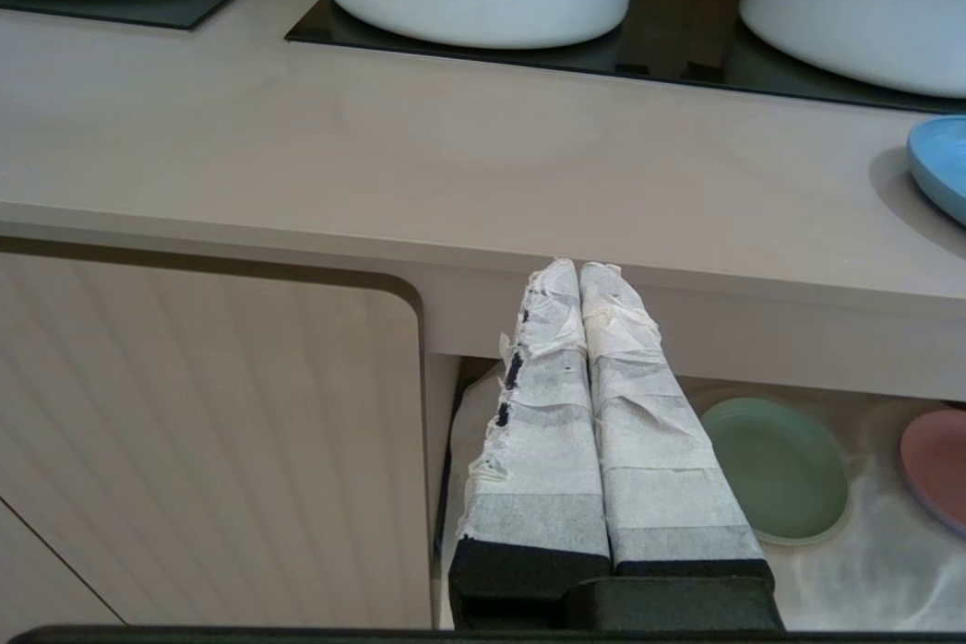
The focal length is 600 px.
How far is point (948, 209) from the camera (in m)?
0.416
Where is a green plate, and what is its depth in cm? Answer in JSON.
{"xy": [779, 453], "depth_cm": 79.4}
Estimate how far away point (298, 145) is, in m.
0.417
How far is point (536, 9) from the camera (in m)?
0.540
